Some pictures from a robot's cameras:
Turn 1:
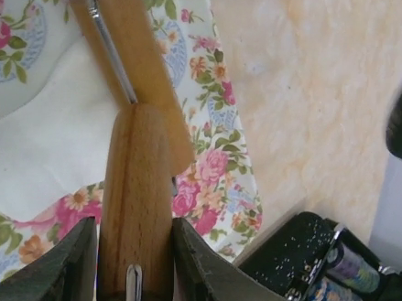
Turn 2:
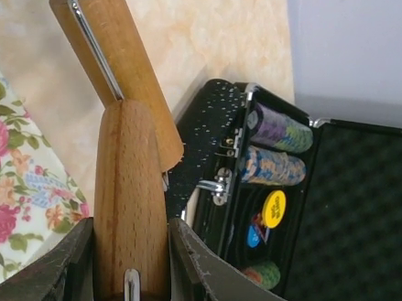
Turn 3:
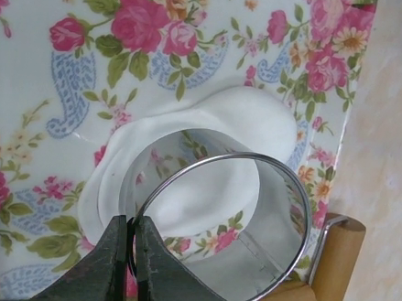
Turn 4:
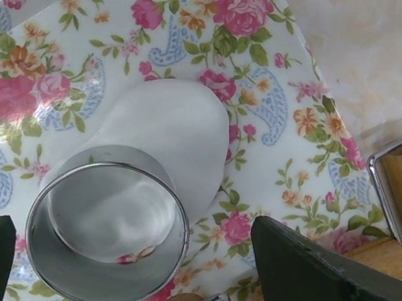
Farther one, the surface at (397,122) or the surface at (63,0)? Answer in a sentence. I'd go with the surface at (397,122).
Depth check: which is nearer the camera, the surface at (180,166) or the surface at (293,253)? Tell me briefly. The surface at (293,253).
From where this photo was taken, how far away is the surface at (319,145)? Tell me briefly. Depth: 22.5 cm.
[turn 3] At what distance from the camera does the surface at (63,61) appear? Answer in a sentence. That's 14.5 cm.
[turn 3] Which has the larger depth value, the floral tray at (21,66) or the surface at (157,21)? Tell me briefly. The surface at (157,21), by depth.
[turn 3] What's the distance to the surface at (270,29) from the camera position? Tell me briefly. 20.6 cm or so.
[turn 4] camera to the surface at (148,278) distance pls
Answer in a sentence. I'd say 19.6 cm.
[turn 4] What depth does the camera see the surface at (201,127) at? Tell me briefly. 18.6 cm, roughly.
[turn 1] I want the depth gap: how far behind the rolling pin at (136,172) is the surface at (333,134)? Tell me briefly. About 30.6 cm.
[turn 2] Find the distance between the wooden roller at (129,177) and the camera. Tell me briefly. 13.5 cm or so.
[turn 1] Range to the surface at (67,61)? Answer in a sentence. I'd say 20.2 cm.
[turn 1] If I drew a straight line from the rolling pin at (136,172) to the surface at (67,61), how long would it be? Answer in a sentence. That's roughly 9.6 cm.
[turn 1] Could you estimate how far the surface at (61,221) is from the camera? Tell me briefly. Depth: 22.6 cm.
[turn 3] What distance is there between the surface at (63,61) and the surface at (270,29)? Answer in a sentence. The distance is about 10.8 cm.
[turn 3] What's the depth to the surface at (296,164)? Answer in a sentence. It's 25.6 cm away.
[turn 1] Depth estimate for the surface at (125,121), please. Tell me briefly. Around 16.3 cm.
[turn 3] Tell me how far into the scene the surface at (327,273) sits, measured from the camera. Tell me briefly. Close to 28.6 cm.
